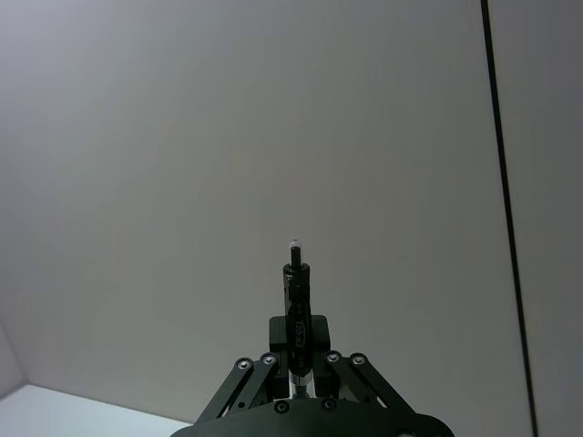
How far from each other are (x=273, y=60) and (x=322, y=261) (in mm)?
204

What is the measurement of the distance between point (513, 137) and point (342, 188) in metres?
0.143

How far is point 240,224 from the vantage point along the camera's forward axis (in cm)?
40.7

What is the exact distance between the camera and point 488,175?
28.1 cm

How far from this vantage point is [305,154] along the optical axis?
0.349 metres

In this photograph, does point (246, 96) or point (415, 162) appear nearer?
point (415, 162)

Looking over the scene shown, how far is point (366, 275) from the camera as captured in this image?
352 mm

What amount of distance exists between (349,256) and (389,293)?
0.052 metres

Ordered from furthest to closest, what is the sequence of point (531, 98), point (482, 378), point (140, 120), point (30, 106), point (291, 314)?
point (30, 106), point (140, 120), point (482, 378), point (531, 98), point (291, 314)

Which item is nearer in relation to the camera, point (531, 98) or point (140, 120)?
point (531, 98)

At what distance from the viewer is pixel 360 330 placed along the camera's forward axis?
373 millimetres

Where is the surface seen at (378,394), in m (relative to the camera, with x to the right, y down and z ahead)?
(0.031, 0.060, 0.122)

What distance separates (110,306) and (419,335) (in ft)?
1.527

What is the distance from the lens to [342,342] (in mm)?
387

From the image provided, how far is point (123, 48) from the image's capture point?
0.433 meters

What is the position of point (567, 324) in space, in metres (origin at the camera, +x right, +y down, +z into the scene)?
(0.222, 0.085, 0.284)

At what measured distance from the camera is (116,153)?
0.480m

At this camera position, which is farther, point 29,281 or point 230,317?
point 29,281

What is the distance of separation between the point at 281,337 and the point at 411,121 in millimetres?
221

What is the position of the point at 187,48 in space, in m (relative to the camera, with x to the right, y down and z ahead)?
(-0.111, -0.185, 0.387)

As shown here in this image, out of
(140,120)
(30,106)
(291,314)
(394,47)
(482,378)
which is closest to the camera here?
(291,314)

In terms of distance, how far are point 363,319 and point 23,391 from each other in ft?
2.516

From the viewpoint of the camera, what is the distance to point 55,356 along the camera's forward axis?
2.300 ft
